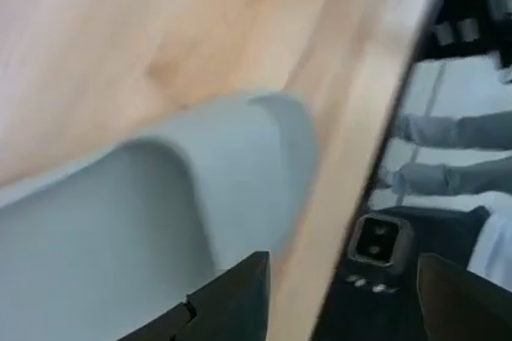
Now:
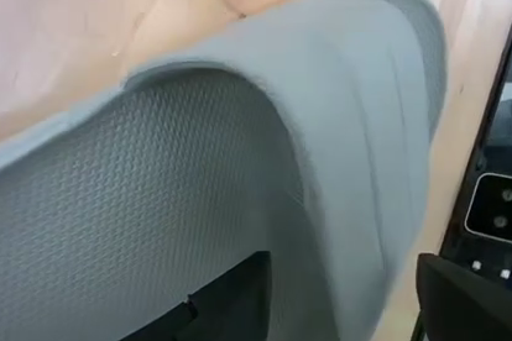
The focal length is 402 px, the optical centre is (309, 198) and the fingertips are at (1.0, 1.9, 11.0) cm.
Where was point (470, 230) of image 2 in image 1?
[357, 255]
